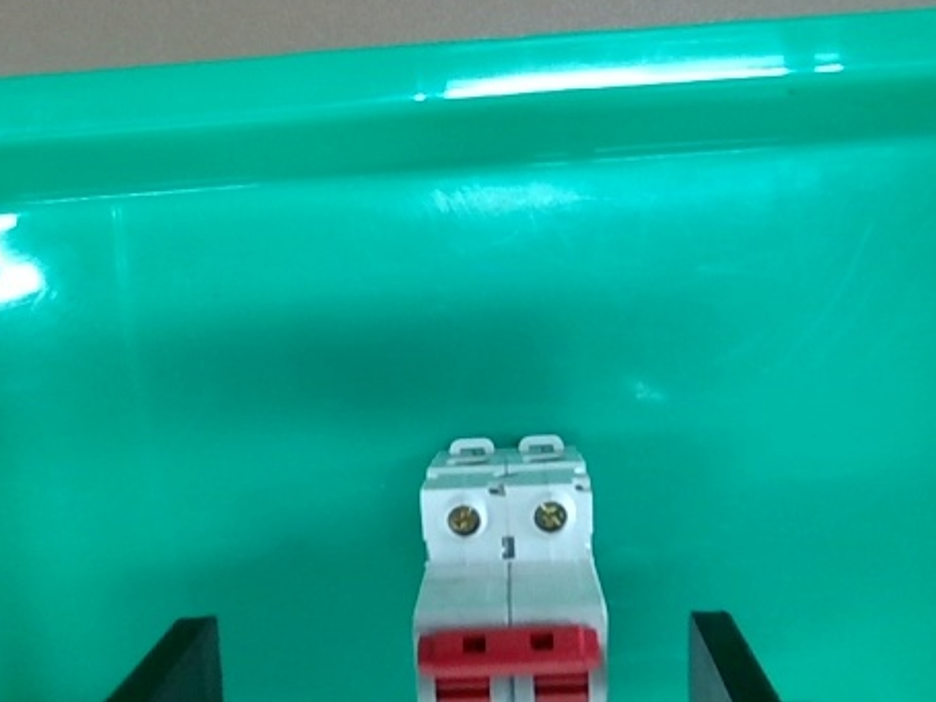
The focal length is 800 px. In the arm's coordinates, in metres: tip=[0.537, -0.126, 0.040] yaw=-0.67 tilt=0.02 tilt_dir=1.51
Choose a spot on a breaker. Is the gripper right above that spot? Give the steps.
Breaker: pixel (511, 647)
Where the gripper would land: (454, 628)
Gap right in the picture ≈ 0.011 m
Gap up in the picture ≈ 0.007 m (as if seen from straight overhead; perspective puts the point's pixel below the landing spot)
Picture right, in the arm's axes = (cos(yaw), sin(yaw)) = (cos(-0.67), sin(-0.67)) = (0.784, -0.621)
Picture up, in the arm's axes = (-sin(yaw), cos(yaw)) = (0.621, 0.784)
Move = gap right · picture right + gap up · picture up = 0.011 · (0.784, -0.621) + 0.007 · (0.621, 0.784) = (0.013, -0.001) m
Target = tip + move = (0.537, -0.126) + (0.013, -0.001) = (0.550, -0.127) m
Distance to move = √(0.013² + (-0.001)²) = 0.013 m
Lined up (within 0.02 m)? 0.013 < 0.02, so yes
